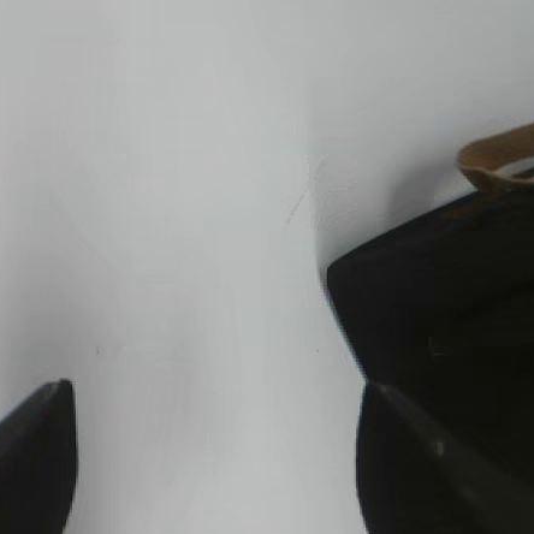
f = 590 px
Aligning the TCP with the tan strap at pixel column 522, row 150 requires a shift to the right.
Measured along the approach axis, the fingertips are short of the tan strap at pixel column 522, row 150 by 284 mm.
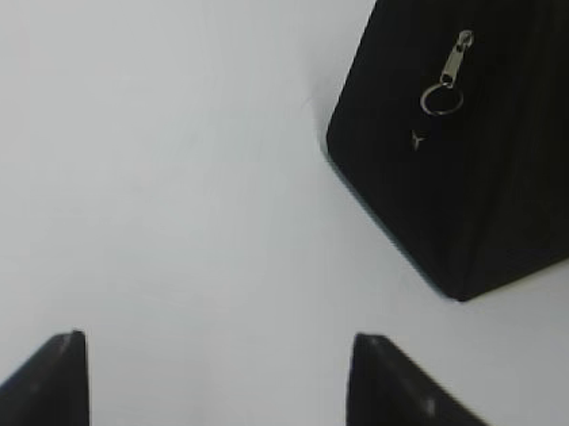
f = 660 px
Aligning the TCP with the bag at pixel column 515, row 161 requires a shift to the right.
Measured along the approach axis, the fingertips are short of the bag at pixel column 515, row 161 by 236 mm.
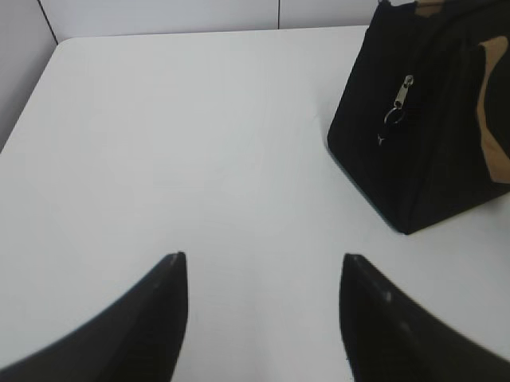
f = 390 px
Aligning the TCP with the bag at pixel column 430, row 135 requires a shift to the right.
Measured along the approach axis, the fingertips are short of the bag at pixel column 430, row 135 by 235 mm.
